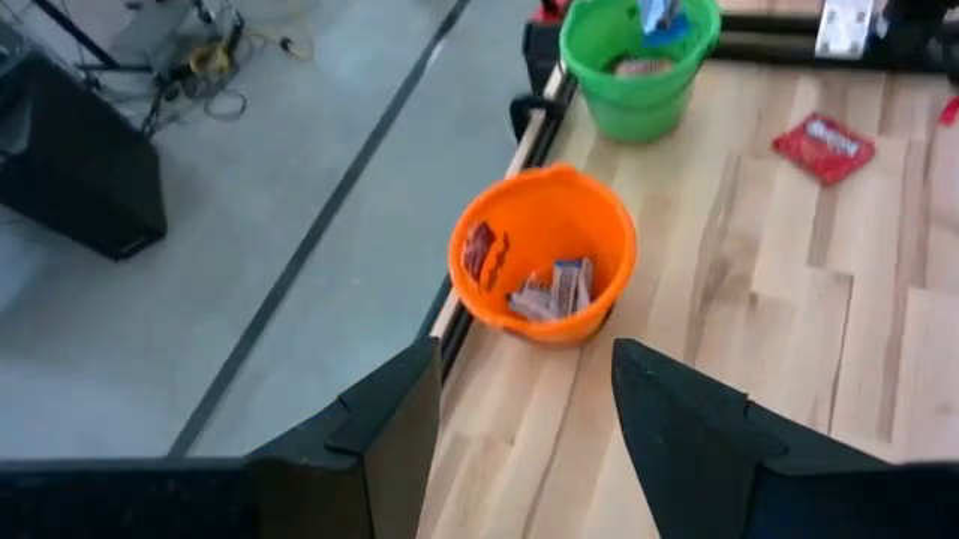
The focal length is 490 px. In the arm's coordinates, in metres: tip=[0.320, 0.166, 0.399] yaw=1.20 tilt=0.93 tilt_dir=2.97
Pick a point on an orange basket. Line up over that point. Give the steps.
Orange basket: at (555, 214)
Spot straight below the gripper: (614, 519)
Gap right in the image ≈ -0.018 m
Gap up in the image ≈ 0.278 m
Image right, in the arm's axes = (cos(yaw), sin(yaw)) = (cos(1.20), sin(1.20)) = (0.362, 0.932)
Image up, in the arm's axes = (-sin(yaw), cos(yaw)) = (-0.932, 0.362)
Move = gap right × image right + gap up × image up = -0.018 × (0.362, 0.932) + 0.278 × (-0.932, 0.362) = (-0.266, 0.084) m
Goal = tip + move = (0.320, 0.166) + (-0.266, 0.084) = (0.054, 0.250) m
Distance to move = √((-0.266)² + 0.084²) = 0.279 m
Lined up to begin with (within 0.02 m)? 0.279 ≥ 0.02, so no
